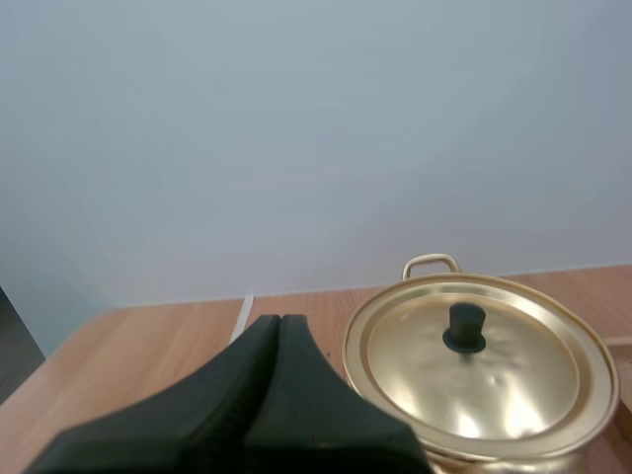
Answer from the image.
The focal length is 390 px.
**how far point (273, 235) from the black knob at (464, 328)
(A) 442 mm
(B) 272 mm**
(B) 272 mm

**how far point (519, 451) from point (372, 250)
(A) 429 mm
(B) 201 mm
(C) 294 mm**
(C) 294 mm

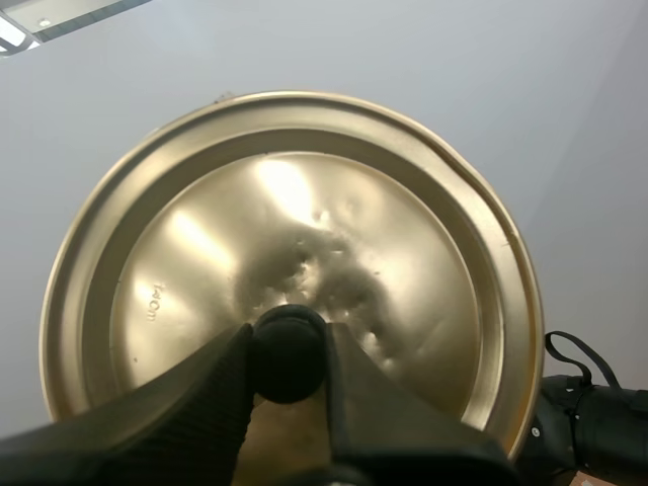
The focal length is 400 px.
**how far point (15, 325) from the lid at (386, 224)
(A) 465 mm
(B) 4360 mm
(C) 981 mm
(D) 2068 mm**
(A) 465 mm

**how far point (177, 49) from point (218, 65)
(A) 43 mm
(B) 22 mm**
(A) 43 mm

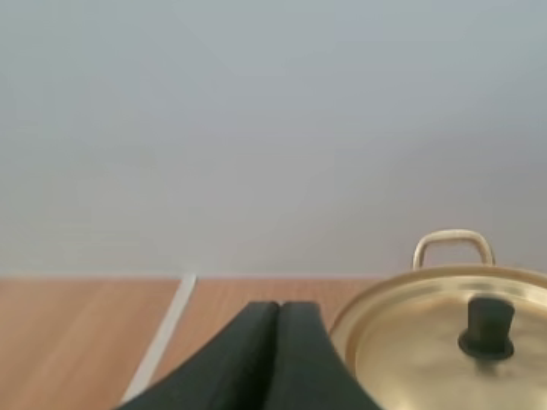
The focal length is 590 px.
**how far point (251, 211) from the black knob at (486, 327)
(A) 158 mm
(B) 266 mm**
(B) 266 mm

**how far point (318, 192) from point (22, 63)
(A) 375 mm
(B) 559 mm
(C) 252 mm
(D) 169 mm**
(C) 252 mm

